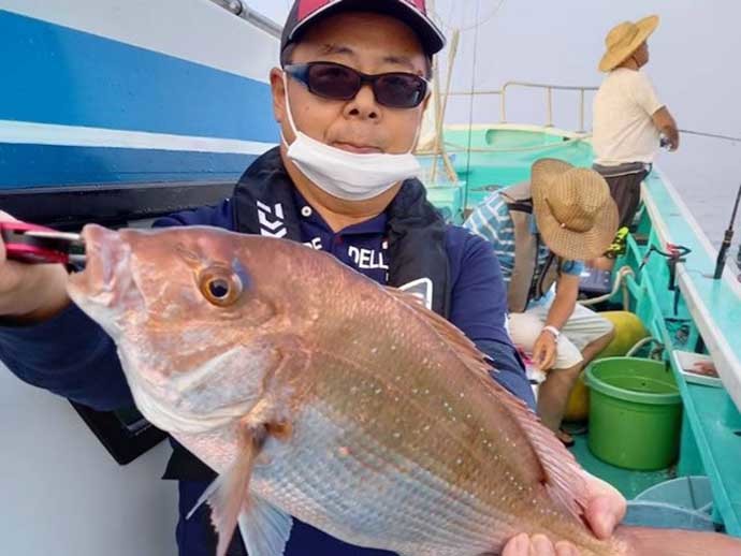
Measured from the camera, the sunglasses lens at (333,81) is 101.9 centimeters away.
